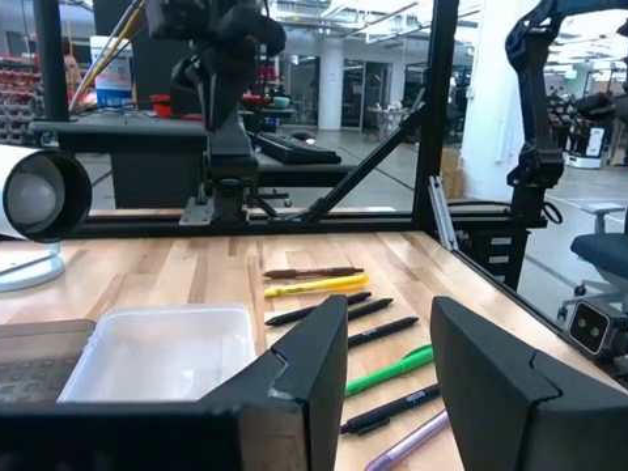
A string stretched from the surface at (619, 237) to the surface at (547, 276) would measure 0.57 m.
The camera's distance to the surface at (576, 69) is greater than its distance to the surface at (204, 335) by 3.72 m.
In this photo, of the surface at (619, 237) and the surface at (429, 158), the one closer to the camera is the surface at (429, 158).
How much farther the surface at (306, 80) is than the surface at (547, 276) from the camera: 1.70 m.
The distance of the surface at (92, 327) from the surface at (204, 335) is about 0.11 m.
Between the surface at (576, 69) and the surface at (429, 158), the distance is 4.49 m.
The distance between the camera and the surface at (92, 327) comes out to 0.44 m.
